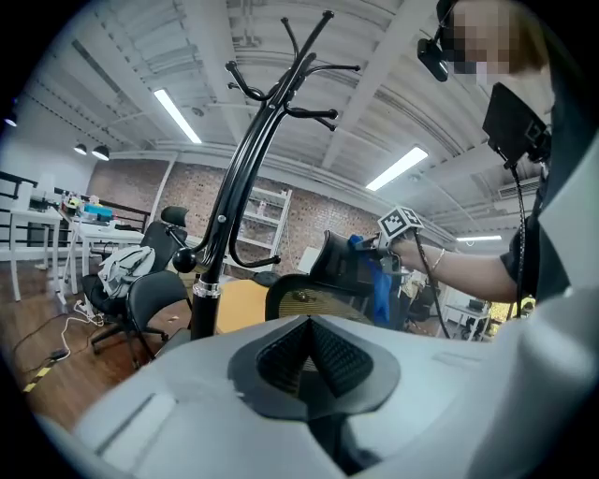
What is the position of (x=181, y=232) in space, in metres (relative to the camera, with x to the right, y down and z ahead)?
(-1.036, -0.091, 0.978)

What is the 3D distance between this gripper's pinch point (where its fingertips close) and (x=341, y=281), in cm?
29.0

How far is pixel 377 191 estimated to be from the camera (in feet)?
8.751

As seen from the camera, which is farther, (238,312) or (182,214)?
(182,214)

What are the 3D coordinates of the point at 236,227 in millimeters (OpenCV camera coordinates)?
(-113, -26, 224)

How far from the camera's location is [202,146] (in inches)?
89.23

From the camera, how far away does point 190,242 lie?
6.682 ft

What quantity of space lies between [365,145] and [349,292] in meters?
2.387

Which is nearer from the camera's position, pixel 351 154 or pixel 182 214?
pixel 182 214

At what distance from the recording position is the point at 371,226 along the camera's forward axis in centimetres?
304.6

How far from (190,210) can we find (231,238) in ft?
11.023

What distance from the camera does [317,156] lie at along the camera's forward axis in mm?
2524

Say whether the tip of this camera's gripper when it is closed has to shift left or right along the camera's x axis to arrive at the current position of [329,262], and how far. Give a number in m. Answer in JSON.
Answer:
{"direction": "right", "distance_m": 0.059}

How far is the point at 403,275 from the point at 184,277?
8.596ft

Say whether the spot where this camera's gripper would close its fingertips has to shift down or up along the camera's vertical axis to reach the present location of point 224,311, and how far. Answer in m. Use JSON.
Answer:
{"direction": "down", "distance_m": 0.234}

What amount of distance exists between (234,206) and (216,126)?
320.3 centimetres

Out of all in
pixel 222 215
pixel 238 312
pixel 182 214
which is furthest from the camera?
pixel 182 214

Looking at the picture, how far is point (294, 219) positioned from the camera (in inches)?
111.02

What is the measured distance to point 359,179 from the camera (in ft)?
9.235

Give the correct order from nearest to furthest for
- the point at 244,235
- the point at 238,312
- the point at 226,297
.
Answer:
1. the point at 238,312
2. the point at 226,297
3. the point at 244,235

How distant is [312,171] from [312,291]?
2.595 metres

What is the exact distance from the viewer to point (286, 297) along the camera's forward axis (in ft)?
1.061

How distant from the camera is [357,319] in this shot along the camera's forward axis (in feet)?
1.262

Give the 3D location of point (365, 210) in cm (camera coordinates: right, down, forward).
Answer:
(140.0, -75.6, 302.5)

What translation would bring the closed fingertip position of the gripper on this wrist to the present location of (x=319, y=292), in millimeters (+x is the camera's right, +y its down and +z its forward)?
(33, 75, 246)

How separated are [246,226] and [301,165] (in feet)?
5.158

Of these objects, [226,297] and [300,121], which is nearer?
[226,297]
